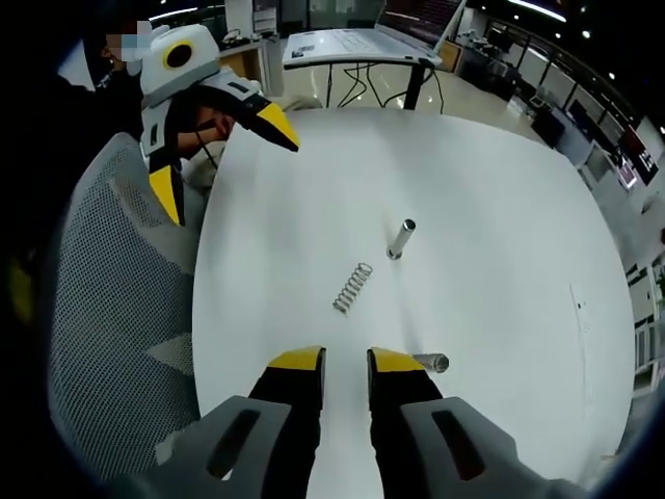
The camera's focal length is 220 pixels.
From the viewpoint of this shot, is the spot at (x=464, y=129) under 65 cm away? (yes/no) yes
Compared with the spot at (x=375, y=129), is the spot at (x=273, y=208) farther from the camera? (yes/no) no
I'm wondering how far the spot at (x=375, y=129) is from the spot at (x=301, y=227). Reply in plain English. The distance of the spot at (x=301, y=227) from the spot at (x=375, y=129) is about 24.2 cm.
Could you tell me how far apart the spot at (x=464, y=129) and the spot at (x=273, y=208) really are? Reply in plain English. Between the spot at (x=464, y=129) and the spot at (x=273, y=208), the distance is 45.1 cm.
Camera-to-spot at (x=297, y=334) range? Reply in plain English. Along the camera's viewing axis, the spot at (x=297, y=334) is 19.7 cm out.
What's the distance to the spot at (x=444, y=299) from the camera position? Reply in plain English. The distance from the camera to the spot at (x=444, y=299) is 21.6 cm.
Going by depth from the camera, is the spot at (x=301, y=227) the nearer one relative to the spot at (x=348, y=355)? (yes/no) no
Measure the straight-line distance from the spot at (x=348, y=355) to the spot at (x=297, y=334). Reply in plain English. The actual distance between the spot at (x=348, y=355) and the spot at (x=297, y=334) is close to 5.2 cm.
